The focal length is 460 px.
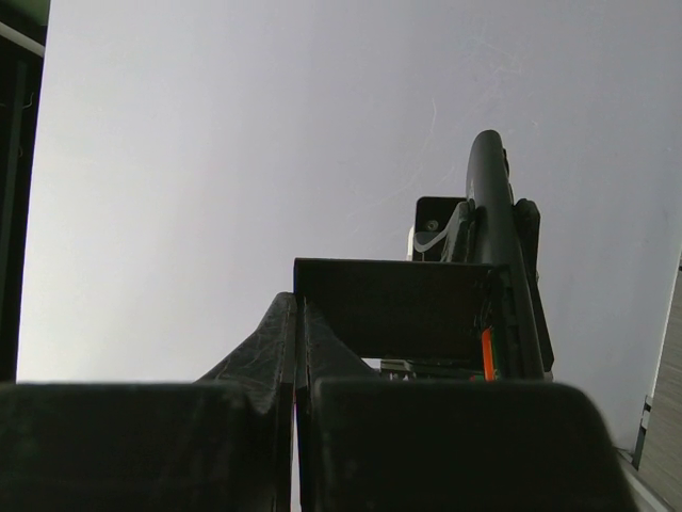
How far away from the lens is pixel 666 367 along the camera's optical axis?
546mm

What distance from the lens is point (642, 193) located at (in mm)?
629

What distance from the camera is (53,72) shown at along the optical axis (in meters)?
0.713

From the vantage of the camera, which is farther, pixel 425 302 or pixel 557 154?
pixel 557 154

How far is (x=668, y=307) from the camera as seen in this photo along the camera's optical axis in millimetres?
583

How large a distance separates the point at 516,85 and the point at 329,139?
0.263 meters

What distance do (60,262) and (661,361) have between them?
2.837 ft

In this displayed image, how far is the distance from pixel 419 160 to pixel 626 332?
1.182 ft

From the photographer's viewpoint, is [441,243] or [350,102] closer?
[441,243]

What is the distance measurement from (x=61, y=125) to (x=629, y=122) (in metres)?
0.839

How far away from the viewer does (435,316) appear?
157 mm

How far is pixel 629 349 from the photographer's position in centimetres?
64.2

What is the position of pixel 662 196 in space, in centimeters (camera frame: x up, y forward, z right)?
(7.7, 62.3, 41.4)

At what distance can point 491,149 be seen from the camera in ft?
0.650

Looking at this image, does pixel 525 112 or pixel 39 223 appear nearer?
pixel 525 112

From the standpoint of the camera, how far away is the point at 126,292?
2.374 feet

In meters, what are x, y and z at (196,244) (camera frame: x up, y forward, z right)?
(0.017, 0.705, -0.226)
